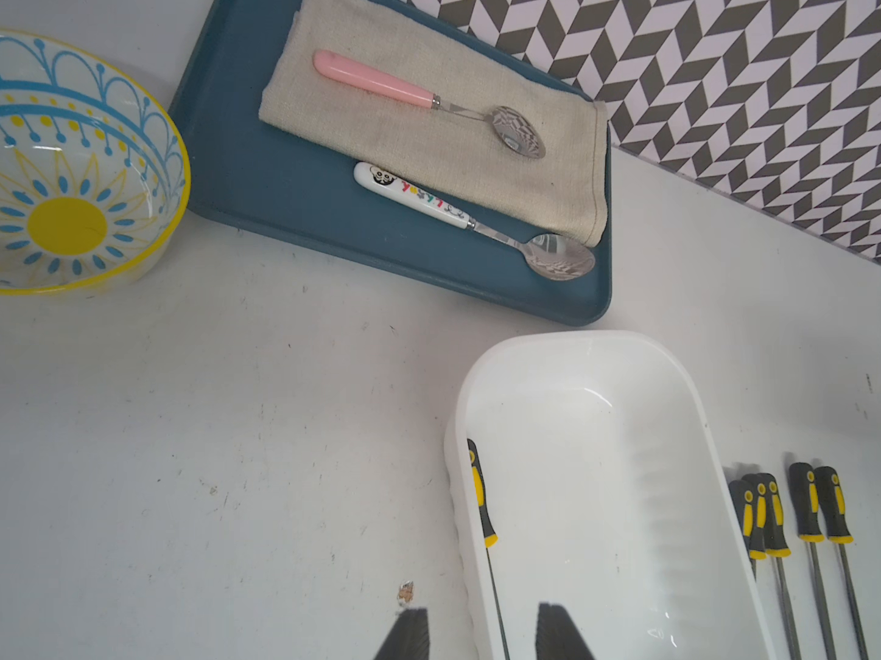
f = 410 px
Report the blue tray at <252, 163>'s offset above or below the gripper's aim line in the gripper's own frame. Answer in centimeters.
In the gripper frame, the vertical correction needed to align with the blue tray at <252, 163> is 8.6 centimeters up.
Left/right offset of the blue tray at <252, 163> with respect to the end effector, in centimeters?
The TCP must translate sideways to align with the blue tray at <252, 163>, by 13.7 centimeters left.
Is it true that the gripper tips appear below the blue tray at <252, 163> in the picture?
Yes.
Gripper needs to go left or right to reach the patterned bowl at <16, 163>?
From the hand's current position, the patterned bowl at <16, 163> is to the left.
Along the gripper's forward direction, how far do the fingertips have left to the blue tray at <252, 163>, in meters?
The fingertips would come level with the blue tray at <252, 163> after a forward move of 0.249 meters.
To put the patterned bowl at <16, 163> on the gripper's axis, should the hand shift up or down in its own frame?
In the gripper's own frame, pointing straight at the patterned bowl at <16, 163> requires the gripper to move up.
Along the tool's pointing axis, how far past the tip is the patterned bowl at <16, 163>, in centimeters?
In the pointing direction, the distance still to close between the jaws and the patterned bowl at <16, 163> is 18.8 centimeters.
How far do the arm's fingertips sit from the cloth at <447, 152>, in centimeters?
Measured from the fingertips, the cloth at <447, 152> is 31.4 centimeters away.
